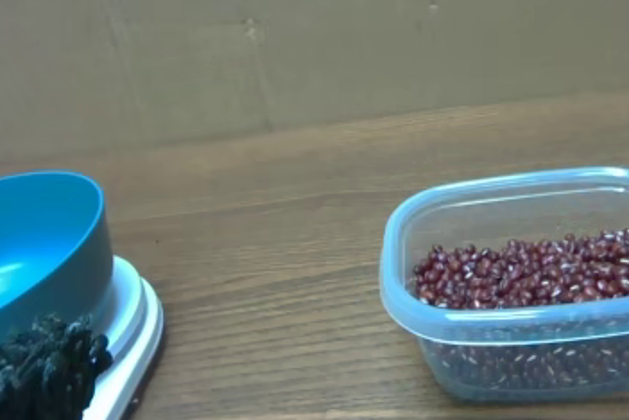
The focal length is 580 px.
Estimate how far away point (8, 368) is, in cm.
7.3
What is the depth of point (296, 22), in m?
0.60
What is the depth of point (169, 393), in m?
0.33
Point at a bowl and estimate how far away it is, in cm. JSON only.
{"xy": [560, 352], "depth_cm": 25.9}
